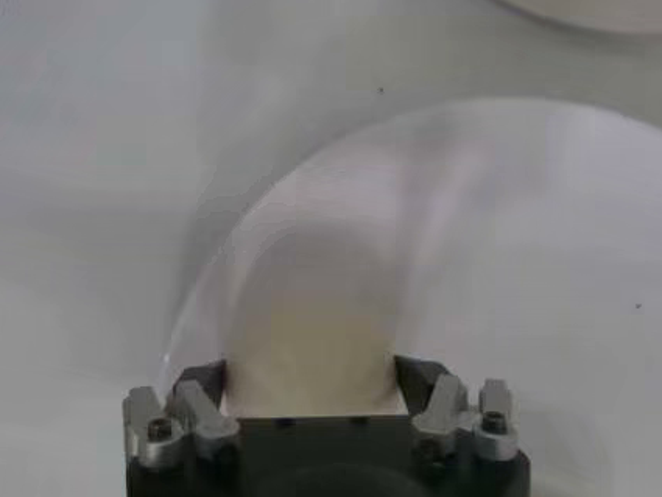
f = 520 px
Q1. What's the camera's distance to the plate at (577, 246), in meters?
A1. Around 0.251 m.

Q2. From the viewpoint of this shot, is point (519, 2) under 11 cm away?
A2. no

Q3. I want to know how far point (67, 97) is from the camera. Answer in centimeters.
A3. 25.4 cm from the camera.

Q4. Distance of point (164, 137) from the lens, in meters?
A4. About 0.254 m from the camera.

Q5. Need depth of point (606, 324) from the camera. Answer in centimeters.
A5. I'd say 25.1 cm.

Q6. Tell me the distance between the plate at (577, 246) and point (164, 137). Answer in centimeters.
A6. Roughly 20.8 cm.

